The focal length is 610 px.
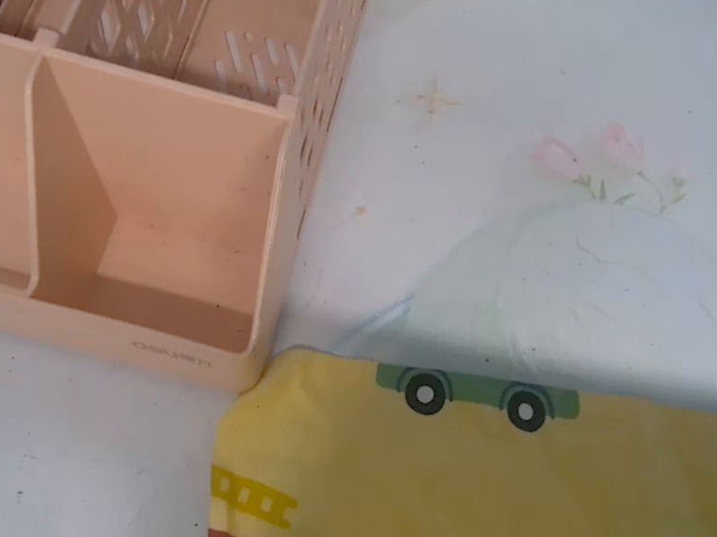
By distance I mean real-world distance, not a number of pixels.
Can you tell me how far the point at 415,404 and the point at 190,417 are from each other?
0.099 meters

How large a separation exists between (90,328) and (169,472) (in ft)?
0.208

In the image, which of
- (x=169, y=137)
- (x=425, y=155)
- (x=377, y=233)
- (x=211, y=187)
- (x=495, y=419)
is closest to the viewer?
(x=169, y=137)

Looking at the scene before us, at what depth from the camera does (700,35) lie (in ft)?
1.338

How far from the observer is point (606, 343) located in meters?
0.299

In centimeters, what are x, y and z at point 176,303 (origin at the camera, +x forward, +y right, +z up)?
(27.3, -8.2, -1.6)

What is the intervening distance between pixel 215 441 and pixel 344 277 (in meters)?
0.095

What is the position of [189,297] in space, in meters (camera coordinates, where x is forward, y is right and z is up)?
(0.276, -0.076, -0.014)

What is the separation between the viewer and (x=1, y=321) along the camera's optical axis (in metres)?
0.250

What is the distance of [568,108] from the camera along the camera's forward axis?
0.367 m

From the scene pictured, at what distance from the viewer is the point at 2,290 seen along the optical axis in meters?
0.224

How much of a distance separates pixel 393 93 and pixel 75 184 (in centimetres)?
18.1

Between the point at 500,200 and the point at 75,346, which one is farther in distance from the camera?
the point at 500,200

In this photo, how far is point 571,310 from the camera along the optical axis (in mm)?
305

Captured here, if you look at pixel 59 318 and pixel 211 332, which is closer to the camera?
pixel 59 318

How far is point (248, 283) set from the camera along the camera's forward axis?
0.282m

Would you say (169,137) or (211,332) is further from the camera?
(211,332)

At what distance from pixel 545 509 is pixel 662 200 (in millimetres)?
176

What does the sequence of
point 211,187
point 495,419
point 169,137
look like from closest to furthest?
point 169,137
point 211,187
point 495,419

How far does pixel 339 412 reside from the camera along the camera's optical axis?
0.870 feet

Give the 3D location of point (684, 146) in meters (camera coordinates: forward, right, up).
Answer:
(0.363, 0.181, 0.060)

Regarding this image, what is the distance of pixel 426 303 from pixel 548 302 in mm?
61

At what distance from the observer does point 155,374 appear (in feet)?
0.867
